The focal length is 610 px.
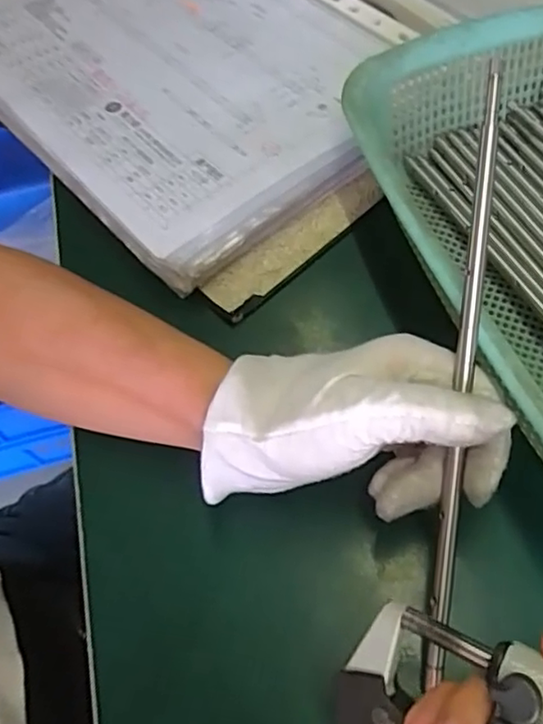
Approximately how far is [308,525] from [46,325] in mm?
151

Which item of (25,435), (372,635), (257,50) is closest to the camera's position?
(372,635)

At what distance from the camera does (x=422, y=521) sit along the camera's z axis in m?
0.292

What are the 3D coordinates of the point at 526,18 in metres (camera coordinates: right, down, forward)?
(0.154, -0.209, 0.331)

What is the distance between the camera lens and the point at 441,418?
0.727 feet

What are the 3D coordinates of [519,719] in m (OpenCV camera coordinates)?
(0.067, 0.095, 0.168)

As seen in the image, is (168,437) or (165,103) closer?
(168,437)

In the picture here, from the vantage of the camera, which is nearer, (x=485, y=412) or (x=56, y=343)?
(x=485, y=412)

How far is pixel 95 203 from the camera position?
0.372 m

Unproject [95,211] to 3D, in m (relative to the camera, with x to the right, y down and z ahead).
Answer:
(-0.101, -0.091, 0.378)

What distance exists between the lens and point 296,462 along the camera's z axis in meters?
0.243

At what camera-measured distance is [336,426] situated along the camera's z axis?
0.743 ft

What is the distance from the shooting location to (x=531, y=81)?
35.9 cm

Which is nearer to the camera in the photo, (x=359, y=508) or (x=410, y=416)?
(x=410, y=416)

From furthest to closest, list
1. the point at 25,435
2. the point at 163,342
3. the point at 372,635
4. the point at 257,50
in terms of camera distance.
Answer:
the point at 25,435 → the point at 257,50 → the point at 163,342 → the point at 372,635

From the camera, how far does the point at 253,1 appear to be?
16.73 inches

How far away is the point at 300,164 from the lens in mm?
347

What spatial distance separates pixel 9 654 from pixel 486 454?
0.274m

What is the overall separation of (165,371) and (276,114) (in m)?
0.192

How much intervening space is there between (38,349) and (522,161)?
0.956 feet

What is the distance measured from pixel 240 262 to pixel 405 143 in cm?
12.8

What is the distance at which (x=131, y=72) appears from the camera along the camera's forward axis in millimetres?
401

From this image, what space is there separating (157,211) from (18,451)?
783 millimetres
